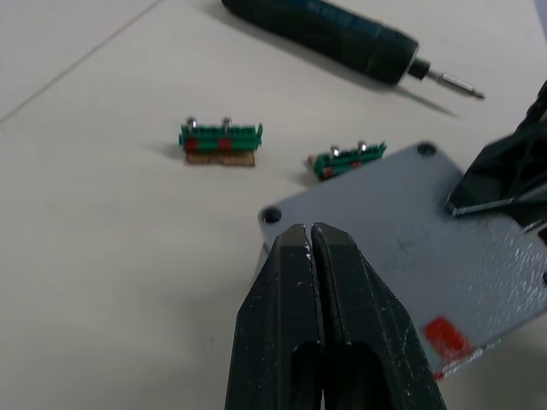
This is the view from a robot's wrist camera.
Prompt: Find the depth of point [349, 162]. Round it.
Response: ~8 inches

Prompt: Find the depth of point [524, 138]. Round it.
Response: ~5 inches

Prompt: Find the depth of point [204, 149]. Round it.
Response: ~8 inches

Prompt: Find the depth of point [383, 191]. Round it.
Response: ~5 inches

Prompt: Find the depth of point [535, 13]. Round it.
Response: ~17 inches

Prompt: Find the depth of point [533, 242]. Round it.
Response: ~4 inches

